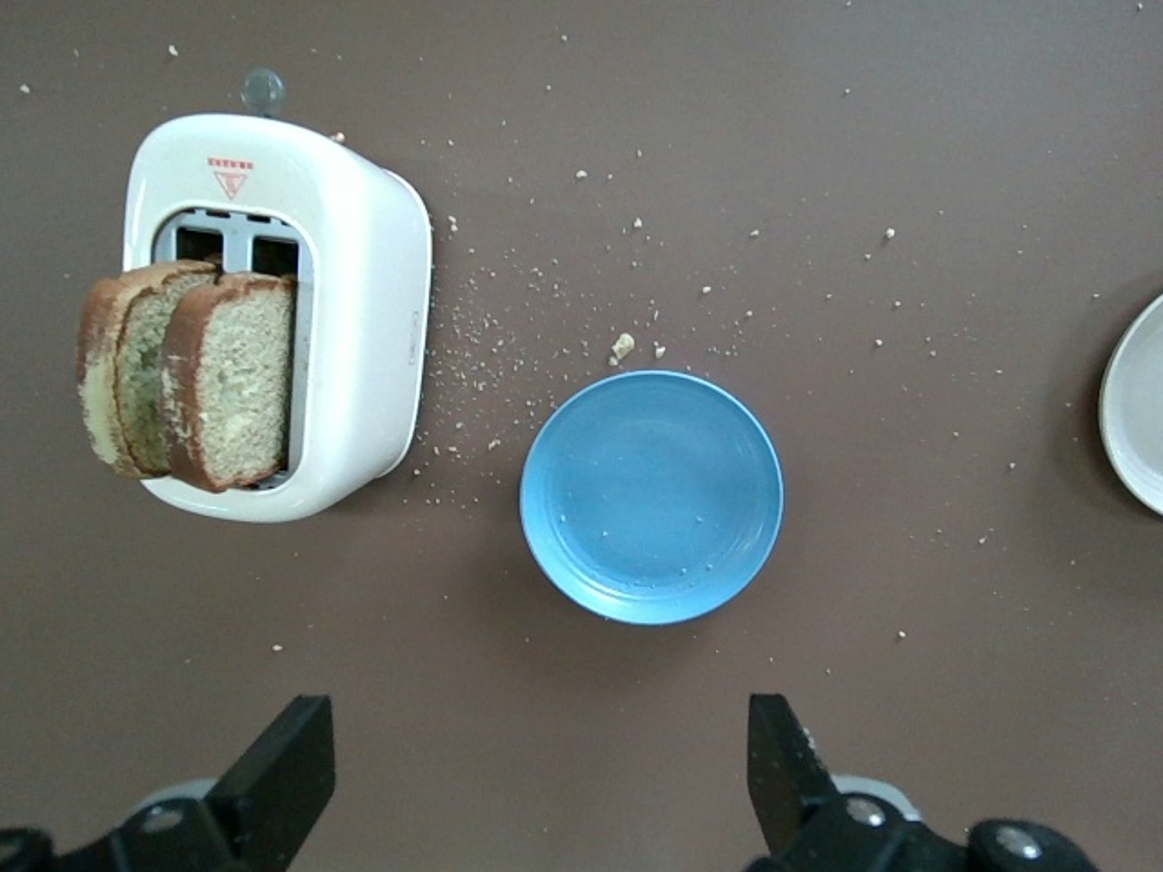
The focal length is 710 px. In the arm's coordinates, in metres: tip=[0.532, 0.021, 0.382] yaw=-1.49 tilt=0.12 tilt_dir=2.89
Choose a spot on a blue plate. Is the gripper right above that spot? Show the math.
Blue plate: pixel (653, 498)
Spot straight below the gripper: (593, 424)
Error right in the image ≈ 0.046 m
Error up in the image ≈ -0.061 m
Image right, in the arm's axes = (cos(yaw), sin(yaw)) = (cos(-1.49), sin(-1.49)) = (0.081, -0.997)
Image up, in the arm's axes = (-sin(yaw), cos(yaw)) = (0.997, 0.081)
Move = error right × image right + error up × image up = 0.046 × (0.081, -0.997) + (-0.061) × (0.997, 0.081) = (-0.057, -0.051) m
New position = tip + move = (0.532, 0.021) + (-0.057, -0.051) = (0.475, -0.030) m
Length of the move = √((-0.057)² + (-0.051)²) = 0.076 m
Lined up (within 0.02 m)? 0.076 ≥ 0.02, so no
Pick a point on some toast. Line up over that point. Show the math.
Toast: pixel (189, 373)
Spot straight below the gripper: (593, 424)
Error right in the image ≈ -0.172 m
Error up in the image ≈ 0.065 m
Image right, in the arm's axes = (cos(yaw), sin(yaw)) = (cos(-1.49), sin(-1.49)) = (0.081, -0.997)
Image up, in the arm's axes = (-sin(yaw), cos(yaw)) = (0.997, 0.081)
Move = error right × image right + error up × image up = -0.172 × (0.081, -0.997) + 0.065 × (0.997, 0.081) = (0.051, 0.177) m
New position = tip + move = (0.532, 0.021) + (0.051, 0.177) = (0.583, 0.198) m
Length of the move = √(0.051² + 0.177²) = 0.184 m
Lined up before moving (within 0.02 m)? 0.184 ≥ 0.02, so no
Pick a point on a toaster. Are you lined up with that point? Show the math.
Toaster: pixel (353, 326)
Spot straight below the gripper: (593, 424)
Error right in the image ≈ -0.127 m
Error up in the image ≈ 0.082 m
Image right, in the arm's axes = (cos(yaw), sin(yaw)) = (cos(-1.49), sin(-1.49)) = (0.081, -0.997)
Image up, in the arm's axes = (-sin(yaw), cos(yaw)) = (0.997, 0.081)
Move = error right × image right + error up × image up = -0.127 × (0.081, -0.997) + 0.082 × (0.997, 0.081) = (0.071, 0.133) m
New position = tip + move = (0.532, 0.021) + (0.071, 0.133) = (0.603, 0.154) m
Length of the move = √(0.071² + 0.133²) = 0.151 m
Lined up (within 0.02 m)? 0.151 ≥ 0.02, so no
